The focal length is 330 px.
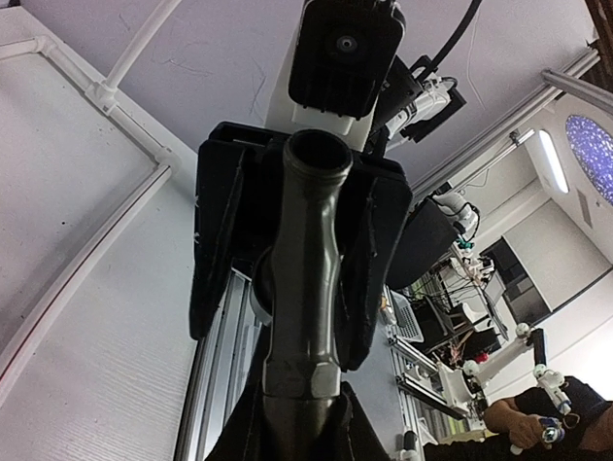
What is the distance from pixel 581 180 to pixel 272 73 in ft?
13.555

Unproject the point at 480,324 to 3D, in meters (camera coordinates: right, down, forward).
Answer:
(1.848, 0.998, 3.097)

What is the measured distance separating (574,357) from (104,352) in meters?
4.473

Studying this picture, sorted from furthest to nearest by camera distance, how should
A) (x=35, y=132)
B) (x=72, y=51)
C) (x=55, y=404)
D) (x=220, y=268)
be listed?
(x=72, y=51), (x=35, y=132), (x=55, y=404), (x=220, y=268)

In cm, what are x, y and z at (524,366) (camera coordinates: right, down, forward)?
(271.5, 169.3, 328.4)

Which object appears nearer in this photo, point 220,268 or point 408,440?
point 220,268

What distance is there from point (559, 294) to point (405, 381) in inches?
165.81

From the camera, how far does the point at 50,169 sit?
358mm

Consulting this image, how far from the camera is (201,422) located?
331mm

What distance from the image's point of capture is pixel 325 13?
0.104 meters

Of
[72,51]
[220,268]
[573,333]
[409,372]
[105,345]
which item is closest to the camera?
[220,268]

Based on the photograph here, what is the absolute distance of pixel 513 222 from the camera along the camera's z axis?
4.193 m

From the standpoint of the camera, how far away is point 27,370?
218mm

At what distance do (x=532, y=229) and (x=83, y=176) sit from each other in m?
5.174

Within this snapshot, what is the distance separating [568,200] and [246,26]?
472.6 centimetres

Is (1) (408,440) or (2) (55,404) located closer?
(2) (55,404)

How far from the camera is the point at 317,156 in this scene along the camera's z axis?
0.088m

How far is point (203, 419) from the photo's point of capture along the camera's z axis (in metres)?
0.335

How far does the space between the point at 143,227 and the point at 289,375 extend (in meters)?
0.450

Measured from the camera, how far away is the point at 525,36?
1.744 ft

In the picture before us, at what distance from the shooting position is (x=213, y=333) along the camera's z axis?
43.0 cm

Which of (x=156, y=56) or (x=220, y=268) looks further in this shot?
(x=156, y=56)

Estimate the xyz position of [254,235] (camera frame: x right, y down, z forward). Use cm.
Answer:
(-2.7, 0.3, 17.0)
